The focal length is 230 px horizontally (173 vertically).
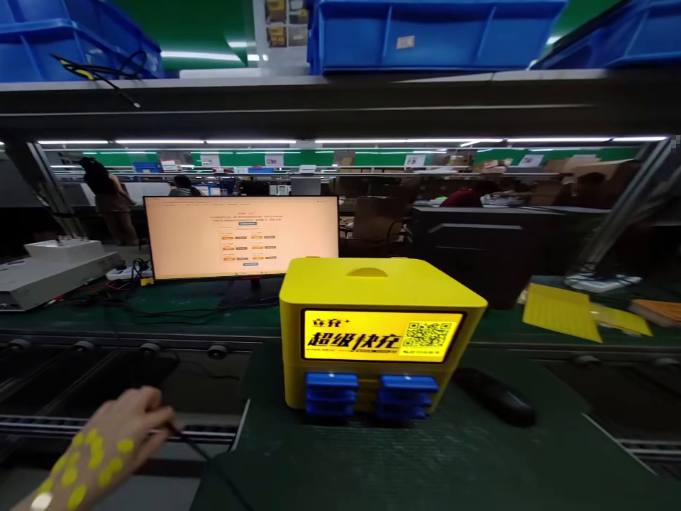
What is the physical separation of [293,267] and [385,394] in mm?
265

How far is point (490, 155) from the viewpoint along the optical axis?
3788 millimetres

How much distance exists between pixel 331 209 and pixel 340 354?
1.698 ft

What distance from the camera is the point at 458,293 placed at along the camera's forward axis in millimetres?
297

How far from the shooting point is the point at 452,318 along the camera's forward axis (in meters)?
0.281

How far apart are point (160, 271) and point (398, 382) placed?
2.167 ft

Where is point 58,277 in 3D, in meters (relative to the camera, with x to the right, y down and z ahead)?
(-0.855, 0.089, 0.550)

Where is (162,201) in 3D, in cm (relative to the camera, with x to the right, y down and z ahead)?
(-47.8, -19.6, 53.5)

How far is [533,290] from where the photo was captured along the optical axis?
2.968ft

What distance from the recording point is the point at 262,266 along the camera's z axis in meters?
0.640

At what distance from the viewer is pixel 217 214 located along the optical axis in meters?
0.587

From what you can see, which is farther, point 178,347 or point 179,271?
point 179,271

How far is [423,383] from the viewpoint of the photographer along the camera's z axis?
12.62 inches

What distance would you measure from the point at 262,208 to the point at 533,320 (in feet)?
2.856

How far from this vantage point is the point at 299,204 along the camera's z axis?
2.126 ft

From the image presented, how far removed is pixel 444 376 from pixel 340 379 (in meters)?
0.146

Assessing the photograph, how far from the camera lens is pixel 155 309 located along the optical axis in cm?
55.8

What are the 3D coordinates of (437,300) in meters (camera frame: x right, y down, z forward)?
(0.106, 0.067, 0.276)

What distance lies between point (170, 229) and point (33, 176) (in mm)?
671
